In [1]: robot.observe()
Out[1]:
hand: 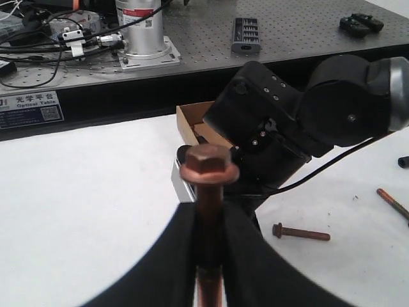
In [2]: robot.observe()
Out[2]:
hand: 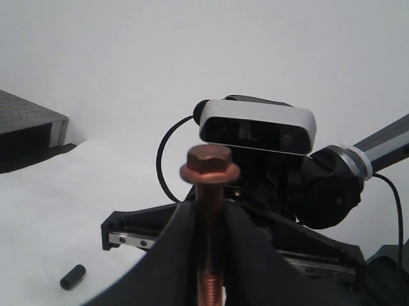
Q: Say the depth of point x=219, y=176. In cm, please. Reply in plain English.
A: Point x=219, y=176 sits about 9.6 cm away.
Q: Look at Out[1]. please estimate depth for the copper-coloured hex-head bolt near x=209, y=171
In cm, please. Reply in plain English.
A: The camera is 9.7 cm from the copper-coloured hex-head bolt near x=209, y=171.
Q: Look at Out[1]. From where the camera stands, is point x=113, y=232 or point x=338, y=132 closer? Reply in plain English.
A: Point x=338, y=132 is nearer.
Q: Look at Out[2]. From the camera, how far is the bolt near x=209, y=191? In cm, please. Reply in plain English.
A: That's 9.8 cm.
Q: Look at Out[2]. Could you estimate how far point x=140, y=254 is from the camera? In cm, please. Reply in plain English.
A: Estimated at 52.4 cm.
